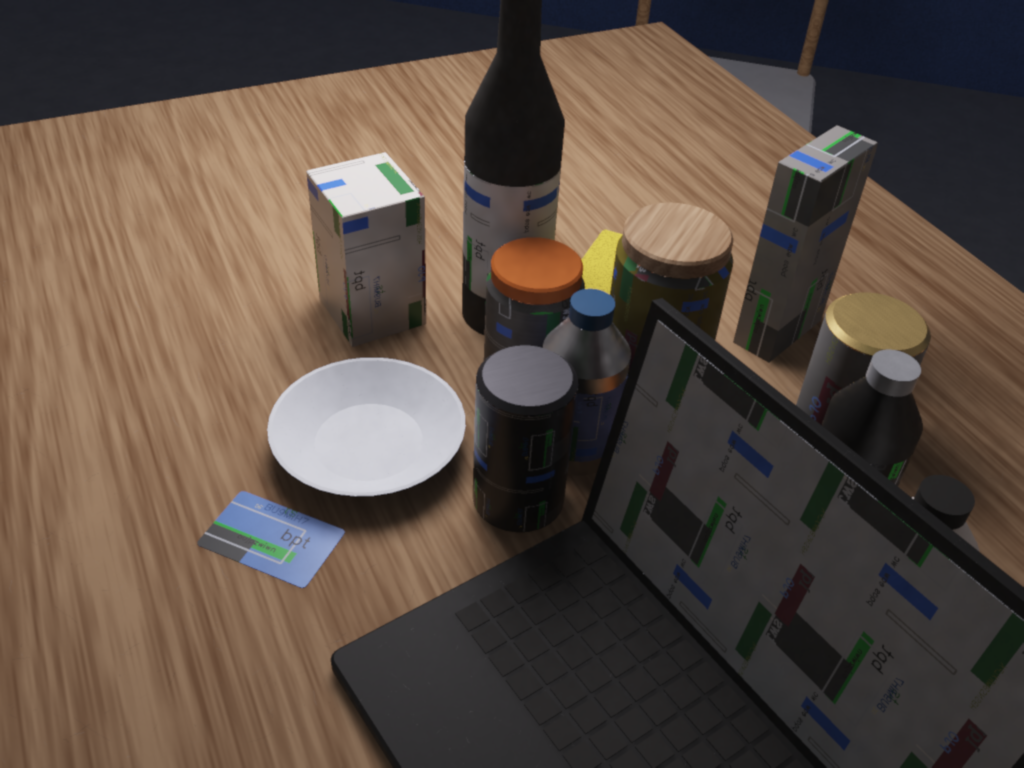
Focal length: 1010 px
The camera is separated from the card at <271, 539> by 69.5 cm.
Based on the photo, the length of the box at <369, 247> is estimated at 14.7 cm.
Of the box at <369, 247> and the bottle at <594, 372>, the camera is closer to the bottle.
